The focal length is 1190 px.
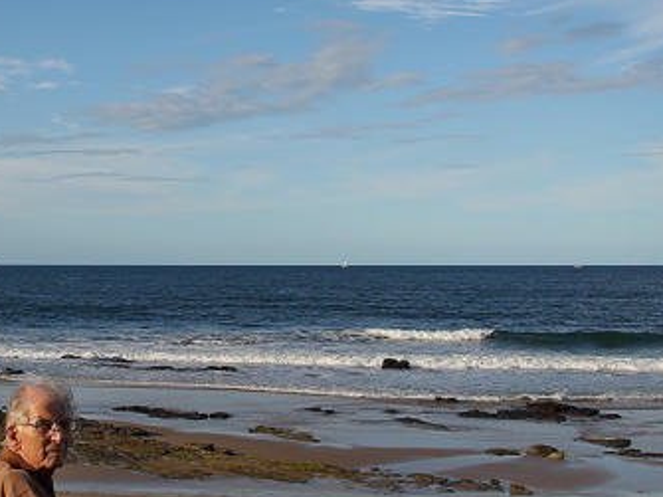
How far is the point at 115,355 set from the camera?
3811 centimetres

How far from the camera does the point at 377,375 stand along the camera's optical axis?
32.8 meters

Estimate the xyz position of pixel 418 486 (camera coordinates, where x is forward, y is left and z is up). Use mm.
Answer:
(15894, -1142, -3165)

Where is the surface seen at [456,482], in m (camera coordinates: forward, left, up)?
(16.33, -1.68, -3.19)

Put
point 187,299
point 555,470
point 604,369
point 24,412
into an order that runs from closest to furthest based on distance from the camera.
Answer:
point 24,412
point 555,470
point 604,369
point 187,299

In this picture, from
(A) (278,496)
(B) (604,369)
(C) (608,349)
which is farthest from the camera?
(C) (608,349)

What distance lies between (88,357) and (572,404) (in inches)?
658

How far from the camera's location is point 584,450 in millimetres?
19543

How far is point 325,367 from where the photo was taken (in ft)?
115

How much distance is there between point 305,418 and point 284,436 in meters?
2.68

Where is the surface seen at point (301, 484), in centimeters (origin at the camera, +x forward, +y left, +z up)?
(1574, 40, -314)

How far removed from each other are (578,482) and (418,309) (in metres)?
49.6

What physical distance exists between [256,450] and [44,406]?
50.1 feet

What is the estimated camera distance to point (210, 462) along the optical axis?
17.1 meters

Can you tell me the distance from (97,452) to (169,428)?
11.0ft

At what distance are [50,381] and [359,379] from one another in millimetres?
27927

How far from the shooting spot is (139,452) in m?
17.7

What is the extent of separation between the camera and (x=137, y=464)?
16.8 metres

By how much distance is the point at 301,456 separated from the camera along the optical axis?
18048 mm

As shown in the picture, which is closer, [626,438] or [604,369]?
[626,438]

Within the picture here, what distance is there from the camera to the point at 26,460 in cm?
364

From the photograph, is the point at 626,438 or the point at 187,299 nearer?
the point at 626,438

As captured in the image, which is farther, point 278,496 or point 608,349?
point 608,349
